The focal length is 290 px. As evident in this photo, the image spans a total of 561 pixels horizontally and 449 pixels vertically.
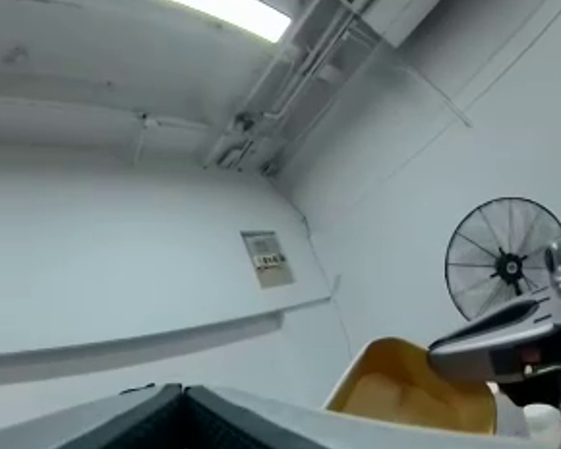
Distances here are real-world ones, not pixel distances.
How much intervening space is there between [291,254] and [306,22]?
2111 mm

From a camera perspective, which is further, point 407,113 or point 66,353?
point 407,113

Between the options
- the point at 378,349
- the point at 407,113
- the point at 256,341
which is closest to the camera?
the point at 378,349

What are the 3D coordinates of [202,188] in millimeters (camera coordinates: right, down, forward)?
(-705, -340, 2620)

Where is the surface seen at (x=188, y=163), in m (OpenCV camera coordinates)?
(-0.860, -0.605, 2.700)

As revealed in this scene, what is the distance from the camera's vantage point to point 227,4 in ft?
4.794

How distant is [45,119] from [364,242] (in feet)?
9.499

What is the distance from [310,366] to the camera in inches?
95.42

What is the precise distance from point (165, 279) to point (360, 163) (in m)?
2.070

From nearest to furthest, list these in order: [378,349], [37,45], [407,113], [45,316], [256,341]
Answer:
[378,349], [45,316], [37,45], [256,341], [407,113]

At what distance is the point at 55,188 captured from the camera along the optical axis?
163.8 centimetres

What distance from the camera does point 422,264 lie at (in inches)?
97.56

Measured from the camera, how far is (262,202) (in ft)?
10.133

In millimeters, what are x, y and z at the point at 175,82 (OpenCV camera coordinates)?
(-813, -1215, 2215)

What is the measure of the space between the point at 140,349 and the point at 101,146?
5.537ft

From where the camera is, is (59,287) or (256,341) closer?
(59,287)

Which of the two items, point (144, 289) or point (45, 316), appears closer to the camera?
point (45, 316)

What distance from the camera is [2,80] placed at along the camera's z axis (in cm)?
132.3

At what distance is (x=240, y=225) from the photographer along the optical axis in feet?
8.791

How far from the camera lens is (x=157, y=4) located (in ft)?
5.358

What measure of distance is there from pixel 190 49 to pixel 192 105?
55.0 cm

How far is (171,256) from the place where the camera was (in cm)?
199.4

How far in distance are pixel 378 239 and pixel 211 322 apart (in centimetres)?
167.0
